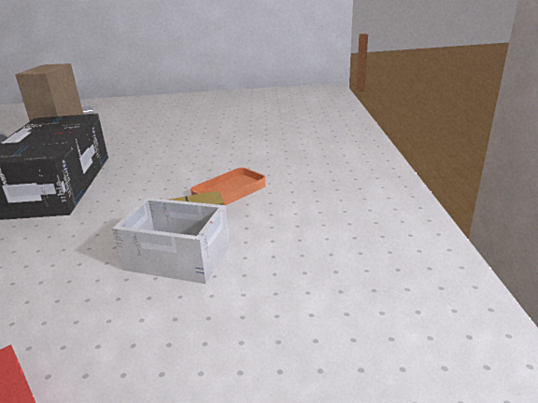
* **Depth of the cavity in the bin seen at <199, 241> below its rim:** 0.033 m
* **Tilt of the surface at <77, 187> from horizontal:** 90°
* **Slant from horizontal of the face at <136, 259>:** 90°
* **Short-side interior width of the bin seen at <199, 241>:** 0.041 m
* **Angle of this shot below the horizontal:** 28°
